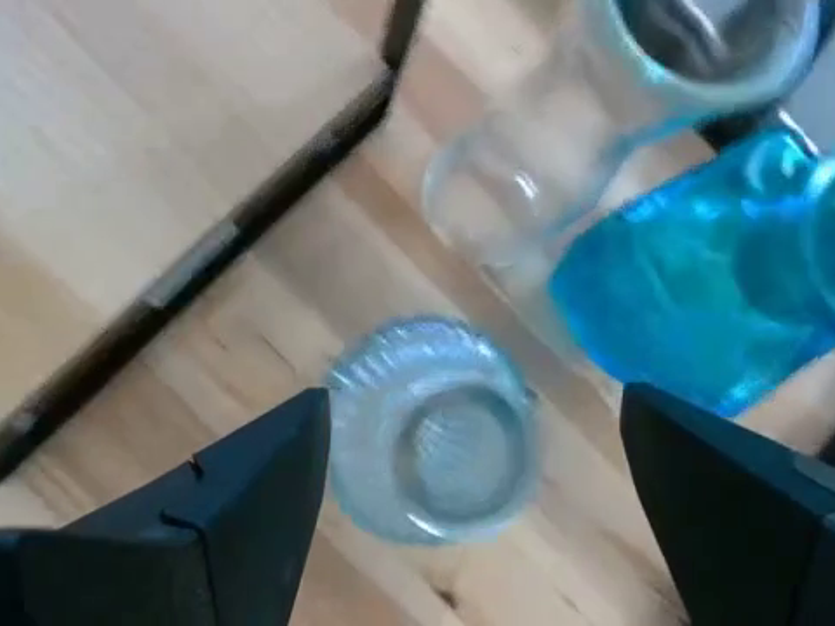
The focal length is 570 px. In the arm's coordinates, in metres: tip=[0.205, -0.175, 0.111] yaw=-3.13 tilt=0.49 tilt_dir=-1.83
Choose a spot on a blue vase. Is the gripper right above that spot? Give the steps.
Blue vase: at (799, 277)
Spot straight below the gripper: (454, 403)
Error right in the image ≈ 0.076 m
Error up in the image ≈ 0.029 m
Image right, in the arm's axes = (cos(yaw), sin(yaw)) = (cos(-3.13), sin(-3.13)) = (-1.000, -0.012)
Image up, in the arm's axes = (-sin(yaw), cos(yaw)) = (0.012, -1.000)
Move = error right · image right + error up · image up = 0.076 · (-1.000, -0.012) + 0.029 · (0.012, -1.000) = (-0.076, -0.030) m
Target = tip + move = (0.205, -0.175) + (-0.076, -0.030) = (0.129, -0.205) m
Length of the move = √((-0.076)² + (-0.030)²) = 0.082 m
Lined up (within 0.02 m)? 0.082 ≥ 0.02, so no
